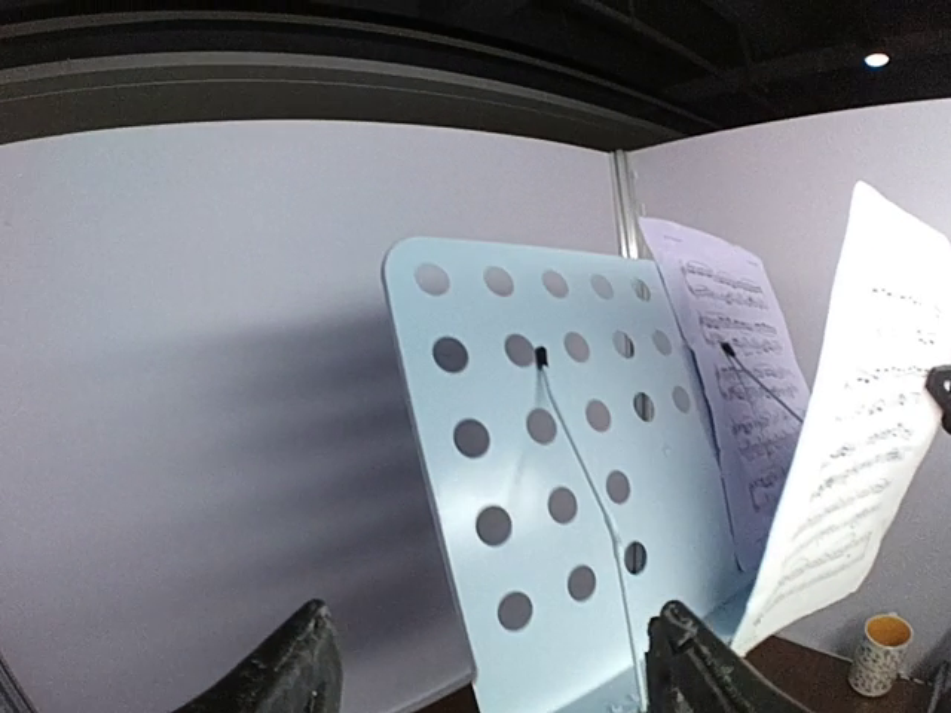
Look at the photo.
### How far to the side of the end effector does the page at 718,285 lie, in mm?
198 millimeters to the right

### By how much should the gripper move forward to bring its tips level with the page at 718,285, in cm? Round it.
34 centimeters

